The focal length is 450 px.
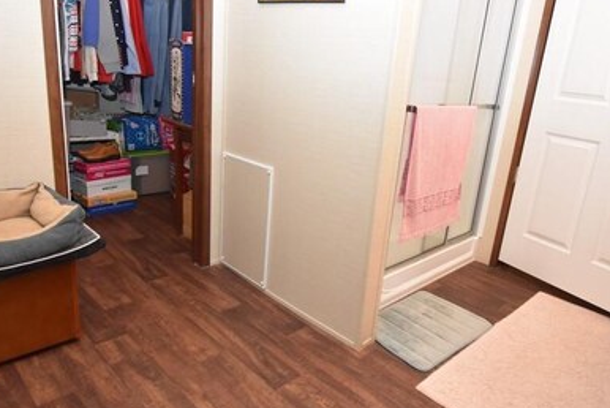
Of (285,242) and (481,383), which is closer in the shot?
(481,383)

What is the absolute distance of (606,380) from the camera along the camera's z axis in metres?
1.74

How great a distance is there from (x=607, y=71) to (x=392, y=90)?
4.08ft

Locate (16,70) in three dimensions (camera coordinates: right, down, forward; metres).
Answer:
(-1.03, -0.48, 1.70)

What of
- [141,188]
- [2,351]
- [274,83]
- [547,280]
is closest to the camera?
[2,351]

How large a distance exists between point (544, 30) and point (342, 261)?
161cm

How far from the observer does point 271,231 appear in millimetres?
2154

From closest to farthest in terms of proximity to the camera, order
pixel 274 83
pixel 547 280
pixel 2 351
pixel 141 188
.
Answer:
1. pixel 2 351
2. pixel 274 83
3. pixel 547 280
4. pixel 141 188

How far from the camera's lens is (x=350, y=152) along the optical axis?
173 cm

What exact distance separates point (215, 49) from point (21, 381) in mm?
1530

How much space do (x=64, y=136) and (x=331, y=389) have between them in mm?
1422

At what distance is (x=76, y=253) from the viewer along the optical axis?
5.29ft

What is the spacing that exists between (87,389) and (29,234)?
0.55 m

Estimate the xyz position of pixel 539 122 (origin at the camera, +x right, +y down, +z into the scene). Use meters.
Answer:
(1.25, -0.43, 2.33)

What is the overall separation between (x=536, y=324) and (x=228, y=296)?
1476mm

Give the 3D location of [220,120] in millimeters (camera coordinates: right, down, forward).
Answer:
(-415, -415, 2281)

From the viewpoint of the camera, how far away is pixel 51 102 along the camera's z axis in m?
1.79

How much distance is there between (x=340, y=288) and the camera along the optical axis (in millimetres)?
1872

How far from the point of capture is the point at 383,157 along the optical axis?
163 centimetres

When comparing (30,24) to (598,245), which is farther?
(598,245)

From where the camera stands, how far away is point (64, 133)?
186 centimetres

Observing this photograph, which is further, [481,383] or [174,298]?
[174,298]

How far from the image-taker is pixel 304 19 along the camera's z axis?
180 cm
